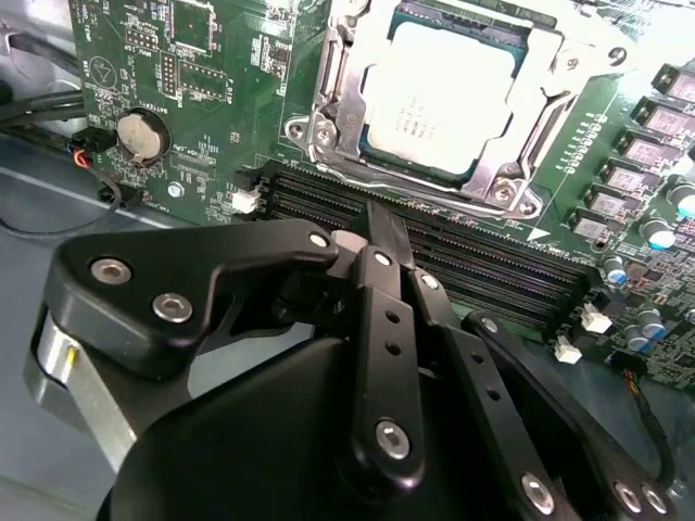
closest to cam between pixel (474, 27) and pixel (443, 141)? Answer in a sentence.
Pixel (474, 27) is closest.
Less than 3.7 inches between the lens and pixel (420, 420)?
yep
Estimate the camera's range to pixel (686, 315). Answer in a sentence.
It's roughly 6.9 inches from the lens.
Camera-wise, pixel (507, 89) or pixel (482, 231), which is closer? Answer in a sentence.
Pixel (507, 89) is the nearer one.
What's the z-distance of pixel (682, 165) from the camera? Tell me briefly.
Roughly 5.7 inches from the viewpoint.
